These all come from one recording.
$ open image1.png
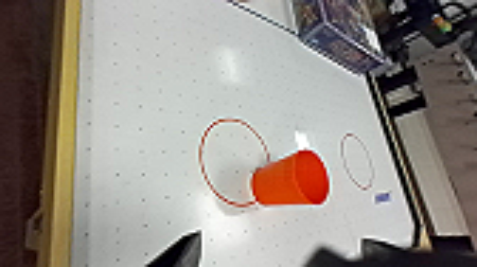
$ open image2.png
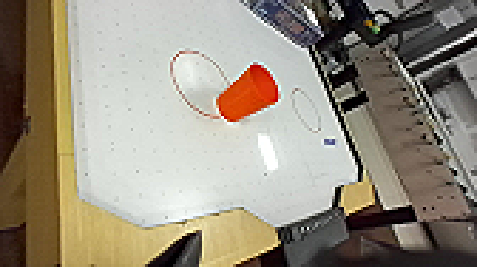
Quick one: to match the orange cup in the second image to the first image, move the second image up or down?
Down
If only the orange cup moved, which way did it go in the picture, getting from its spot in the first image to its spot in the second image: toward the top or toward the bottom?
Toward the top
